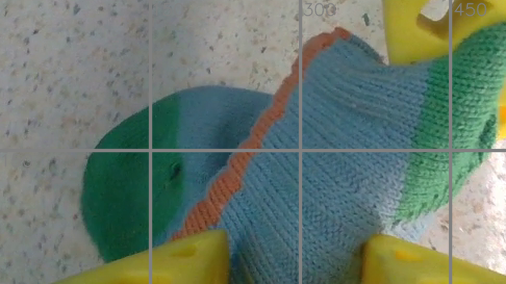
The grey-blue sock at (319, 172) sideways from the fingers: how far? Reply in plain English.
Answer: The left/right gap between the gripper fingers and the grey-blue sock at (319, 172) measures 0.5cm to the right.
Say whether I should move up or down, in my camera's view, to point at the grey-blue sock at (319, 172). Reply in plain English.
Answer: Going by the hand-eye camera, the hand must shift toward the grey-blue sock at (319, 172) up.
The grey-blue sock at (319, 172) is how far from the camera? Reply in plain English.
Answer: The image puts the grey-blue sock at (319, 172) at a depth of 8.5cm.
